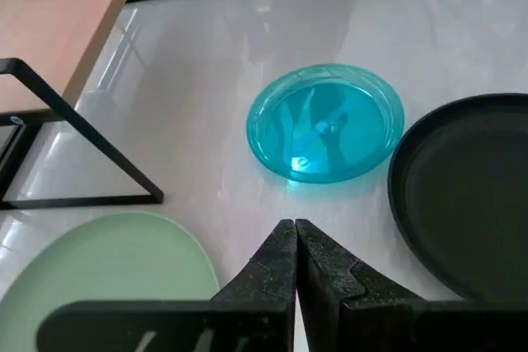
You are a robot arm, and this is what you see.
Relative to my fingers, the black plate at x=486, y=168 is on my right.
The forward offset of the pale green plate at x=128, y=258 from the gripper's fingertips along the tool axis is 160 mm.
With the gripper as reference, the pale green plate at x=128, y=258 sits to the left.
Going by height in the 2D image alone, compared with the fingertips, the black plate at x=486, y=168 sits higher.
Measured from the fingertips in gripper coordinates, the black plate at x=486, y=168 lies 176 mm right, 25 mm down and 164 mm forward.
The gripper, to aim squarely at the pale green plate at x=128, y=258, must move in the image down.
